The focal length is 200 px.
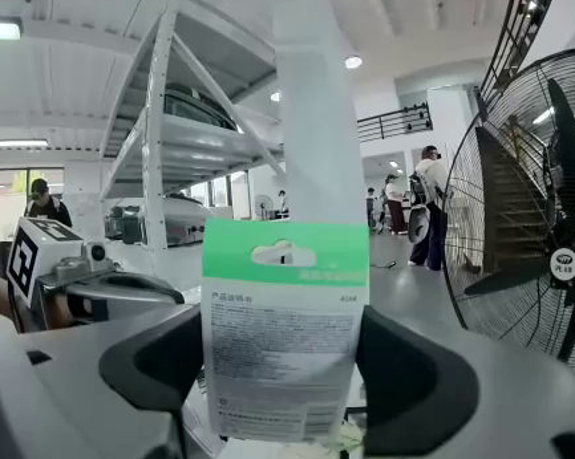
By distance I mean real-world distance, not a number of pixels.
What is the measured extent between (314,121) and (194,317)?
2.254 ft

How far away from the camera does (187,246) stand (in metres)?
0.946

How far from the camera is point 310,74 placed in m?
0.589

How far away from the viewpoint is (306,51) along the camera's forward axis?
1.885 ft

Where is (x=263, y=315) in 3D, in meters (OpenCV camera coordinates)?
(-0.009, 0.033, 0.075)

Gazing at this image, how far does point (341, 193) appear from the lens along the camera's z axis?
647 millimetres

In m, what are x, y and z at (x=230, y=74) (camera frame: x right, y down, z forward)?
(-0.286, -0.760, 0.800)

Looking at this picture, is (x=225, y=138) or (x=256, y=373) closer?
(x=256, y=373)

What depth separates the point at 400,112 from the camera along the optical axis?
419.0cm

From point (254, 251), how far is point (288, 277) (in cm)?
1.6

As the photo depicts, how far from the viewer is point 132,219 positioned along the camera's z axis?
3.563 feet

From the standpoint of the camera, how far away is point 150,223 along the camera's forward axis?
15.26 inches

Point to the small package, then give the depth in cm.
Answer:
(282, 330), 7.5 cm

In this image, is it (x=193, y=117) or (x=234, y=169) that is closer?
(x=193, y=117)

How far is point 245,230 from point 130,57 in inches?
87.55

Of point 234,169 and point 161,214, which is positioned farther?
point 234,169

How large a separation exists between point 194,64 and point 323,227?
0.637 meters

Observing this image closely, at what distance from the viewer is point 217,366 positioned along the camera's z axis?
7.7 centimetres
